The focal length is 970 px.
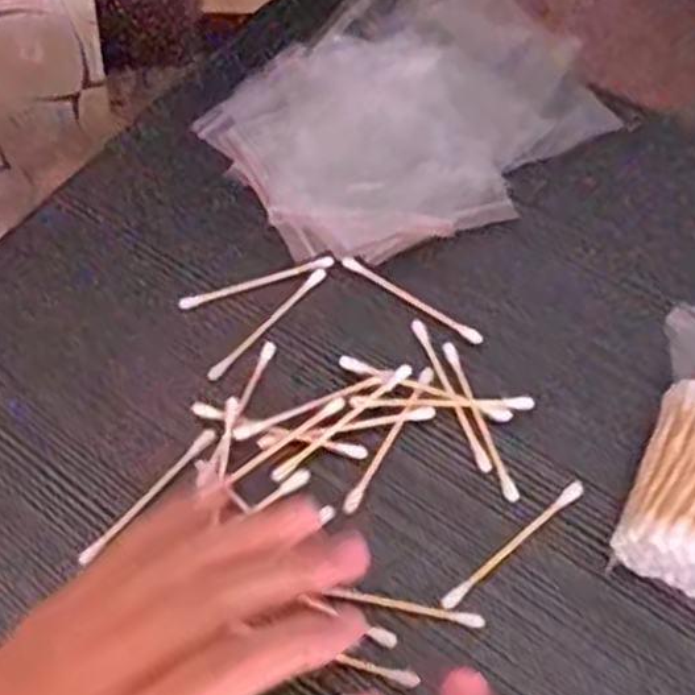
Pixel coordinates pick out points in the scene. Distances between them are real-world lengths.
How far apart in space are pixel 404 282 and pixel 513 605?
0.140m

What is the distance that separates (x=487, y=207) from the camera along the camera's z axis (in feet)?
1.447

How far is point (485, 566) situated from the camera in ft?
1.188

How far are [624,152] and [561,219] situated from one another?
5.3 centimetres

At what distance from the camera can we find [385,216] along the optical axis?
0.441 metres

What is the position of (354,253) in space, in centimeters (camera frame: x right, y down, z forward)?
(0.2, -4.2, 42.8)

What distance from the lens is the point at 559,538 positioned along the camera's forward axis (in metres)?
0.370

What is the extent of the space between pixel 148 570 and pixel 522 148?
0.273 metres

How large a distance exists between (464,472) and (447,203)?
128 mm

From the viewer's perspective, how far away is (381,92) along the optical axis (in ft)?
1.553

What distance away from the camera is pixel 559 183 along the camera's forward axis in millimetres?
450

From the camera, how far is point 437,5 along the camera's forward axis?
0.512 m

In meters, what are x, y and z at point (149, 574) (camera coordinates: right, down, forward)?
(-0.058, 0.066, 0.285)

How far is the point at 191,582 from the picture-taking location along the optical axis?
0.928ft

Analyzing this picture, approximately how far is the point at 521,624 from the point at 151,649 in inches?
5.67

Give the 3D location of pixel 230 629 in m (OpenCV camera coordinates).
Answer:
(-0.033, 0.078, 0.275)

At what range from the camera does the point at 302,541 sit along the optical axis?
0.294m
